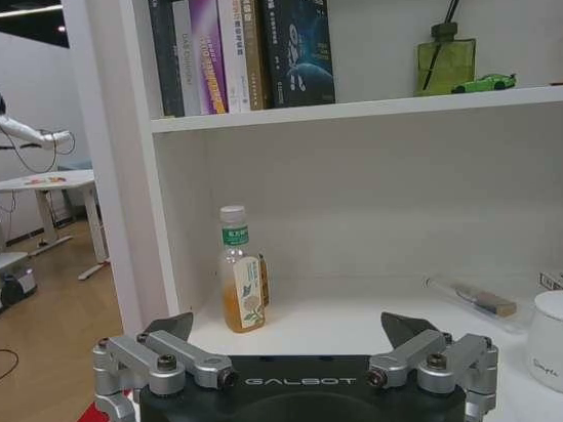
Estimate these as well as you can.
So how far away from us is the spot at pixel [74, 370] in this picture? The camera is 1816 millimetres from the spot at pixel [74, 370].
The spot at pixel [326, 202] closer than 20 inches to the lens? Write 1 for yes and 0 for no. 0
